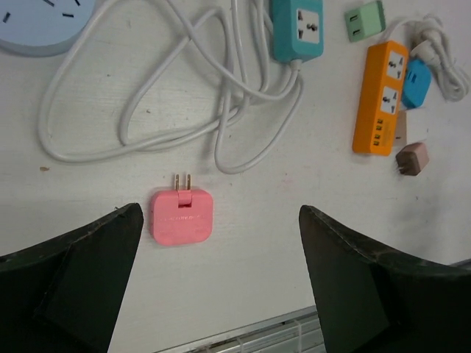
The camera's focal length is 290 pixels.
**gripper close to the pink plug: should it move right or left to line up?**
left

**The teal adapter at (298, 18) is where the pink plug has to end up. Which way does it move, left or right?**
right

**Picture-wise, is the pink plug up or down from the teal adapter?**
down

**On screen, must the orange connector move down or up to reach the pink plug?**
down

